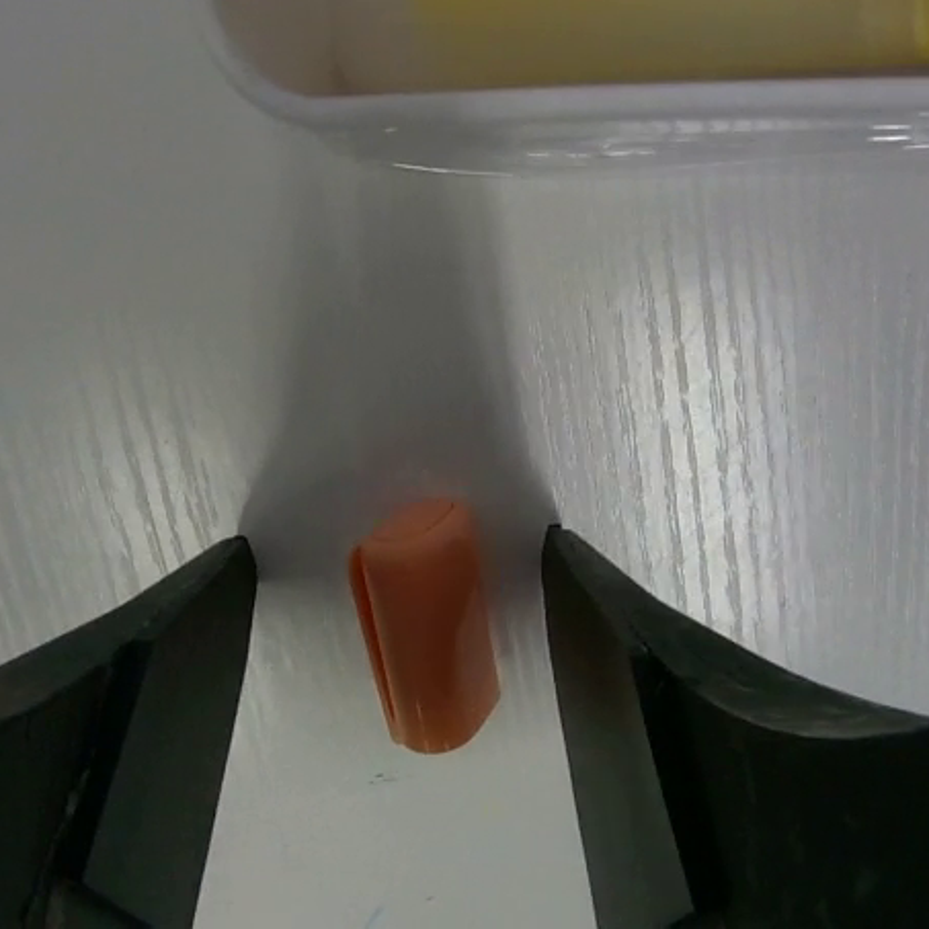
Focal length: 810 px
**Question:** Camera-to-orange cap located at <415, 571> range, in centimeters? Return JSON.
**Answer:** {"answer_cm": 12.5}

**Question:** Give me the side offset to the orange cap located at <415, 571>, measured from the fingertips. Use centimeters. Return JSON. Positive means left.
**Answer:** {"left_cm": -0.3}

